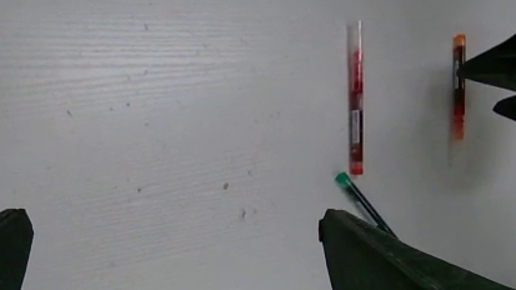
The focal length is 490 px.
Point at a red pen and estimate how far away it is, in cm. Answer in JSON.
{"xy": [356, 28], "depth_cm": 45.3}
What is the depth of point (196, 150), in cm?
37.7
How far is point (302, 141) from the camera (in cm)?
41.8
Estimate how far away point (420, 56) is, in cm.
48.5
